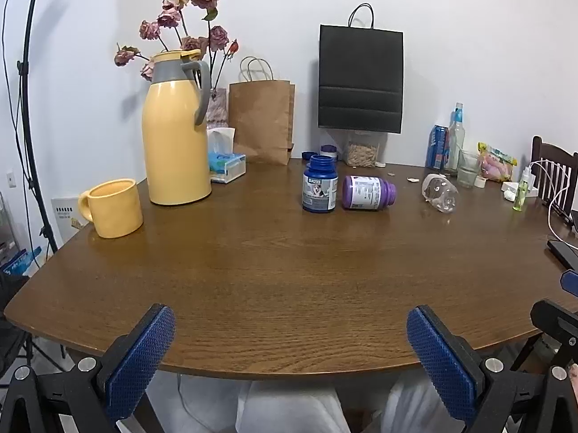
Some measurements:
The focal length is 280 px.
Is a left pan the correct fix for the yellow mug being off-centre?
yes

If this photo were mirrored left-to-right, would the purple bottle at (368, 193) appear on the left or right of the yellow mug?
left

